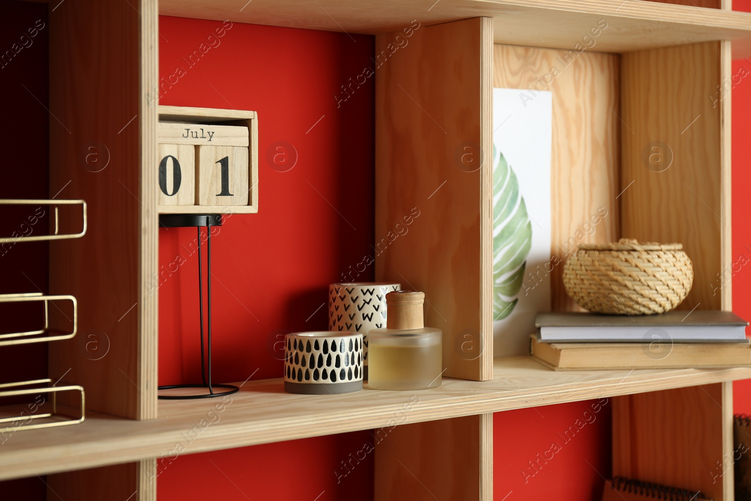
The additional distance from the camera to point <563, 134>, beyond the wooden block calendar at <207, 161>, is 0.254 metres.
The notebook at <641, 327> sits 1.187 metres from the camera.
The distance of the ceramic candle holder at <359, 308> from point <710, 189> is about 0.435 metres.
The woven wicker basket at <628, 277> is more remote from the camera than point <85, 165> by 0.213 metres.
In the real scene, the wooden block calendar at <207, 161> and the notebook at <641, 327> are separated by 0.488 metres, point to point.
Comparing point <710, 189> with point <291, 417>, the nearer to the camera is point <291, 417>.
